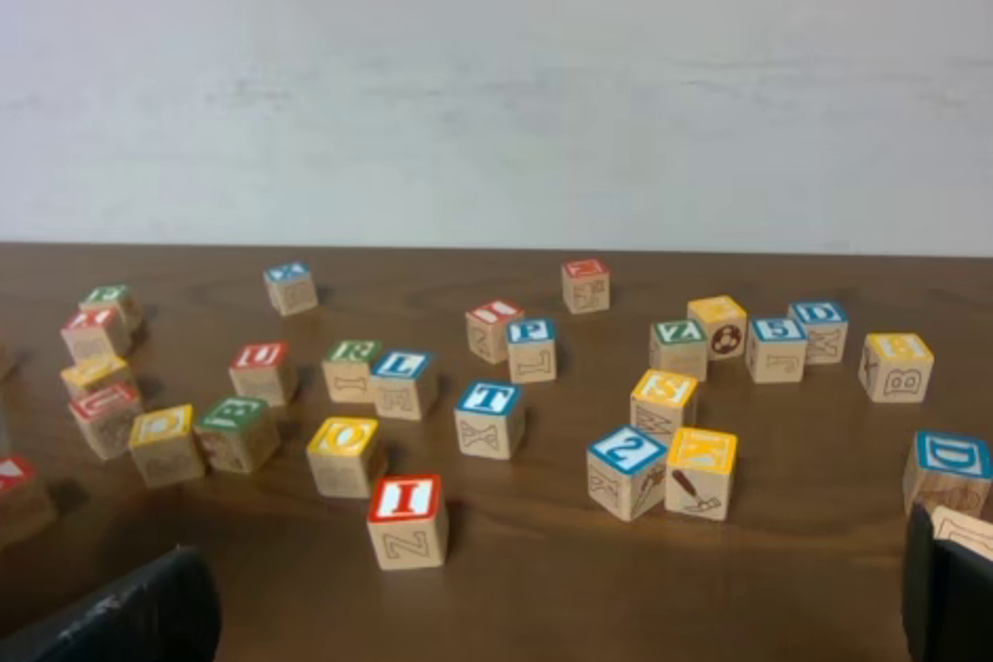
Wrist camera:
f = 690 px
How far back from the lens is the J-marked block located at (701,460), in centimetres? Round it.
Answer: ~32 cm
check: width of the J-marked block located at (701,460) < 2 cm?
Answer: no
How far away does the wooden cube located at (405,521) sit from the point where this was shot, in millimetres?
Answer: ~296 mm
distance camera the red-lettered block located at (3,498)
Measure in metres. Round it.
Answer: ~0.33 m
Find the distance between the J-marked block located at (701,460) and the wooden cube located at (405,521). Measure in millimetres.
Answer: ~136 mm
